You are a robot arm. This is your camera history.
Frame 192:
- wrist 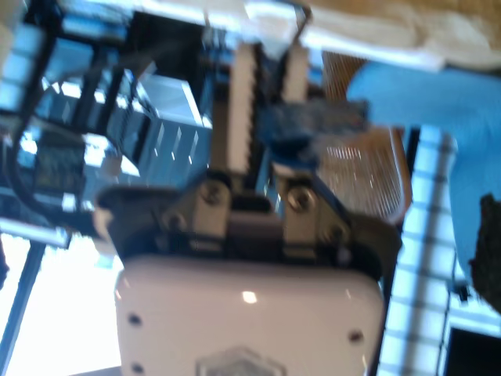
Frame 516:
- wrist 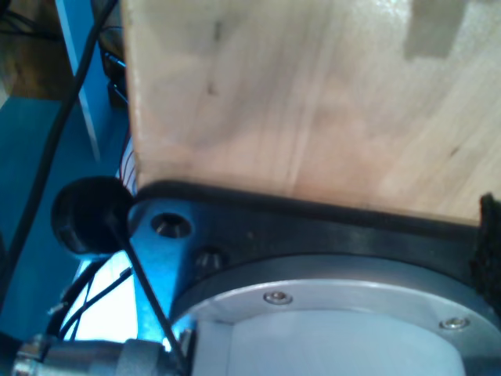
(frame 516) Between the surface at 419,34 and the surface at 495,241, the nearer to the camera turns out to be the surface at 419,34.
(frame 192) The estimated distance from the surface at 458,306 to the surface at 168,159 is 5.3 feet.
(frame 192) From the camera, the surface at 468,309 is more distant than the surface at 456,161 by 2.5 feet.
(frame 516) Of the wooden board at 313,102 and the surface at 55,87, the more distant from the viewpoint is the surface at 55,87.
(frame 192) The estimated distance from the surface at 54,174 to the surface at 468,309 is 6.6 feet.
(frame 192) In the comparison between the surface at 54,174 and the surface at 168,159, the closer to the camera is the surface at 54,174.
